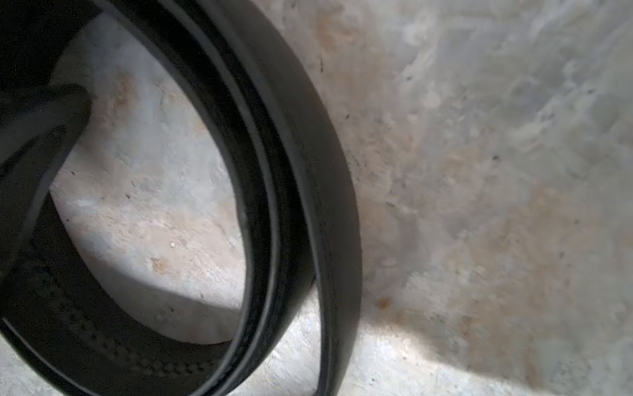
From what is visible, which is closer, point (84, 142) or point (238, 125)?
point (238, 125)

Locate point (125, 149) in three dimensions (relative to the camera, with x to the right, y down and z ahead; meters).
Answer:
(-0.076, -0.018, 0.140)

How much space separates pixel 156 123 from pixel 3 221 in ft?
0.18

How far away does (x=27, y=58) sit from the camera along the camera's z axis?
0.435 ft

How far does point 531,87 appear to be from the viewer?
0.09 metres

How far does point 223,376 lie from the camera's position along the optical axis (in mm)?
104

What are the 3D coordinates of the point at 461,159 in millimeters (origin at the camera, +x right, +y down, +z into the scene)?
(42, -10, 95)

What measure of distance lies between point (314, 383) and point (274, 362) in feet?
0.06

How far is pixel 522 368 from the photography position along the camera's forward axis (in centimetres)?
9.8

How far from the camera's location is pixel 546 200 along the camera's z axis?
0.291 feet

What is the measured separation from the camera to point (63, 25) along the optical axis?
0.426ft

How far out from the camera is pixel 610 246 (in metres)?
0.09

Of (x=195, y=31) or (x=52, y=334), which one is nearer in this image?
(x=195, y=31)

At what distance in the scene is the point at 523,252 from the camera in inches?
3.65

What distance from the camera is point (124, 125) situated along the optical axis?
13.8cm

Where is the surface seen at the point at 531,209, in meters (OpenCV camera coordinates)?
(0.061, 0.003, 0.090)

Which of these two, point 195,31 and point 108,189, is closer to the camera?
point 195,31

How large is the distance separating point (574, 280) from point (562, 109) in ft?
0.15

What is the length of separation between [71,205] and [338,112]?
13.2 centimetres

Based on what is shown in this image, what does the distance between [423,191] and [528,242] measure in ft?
0.11
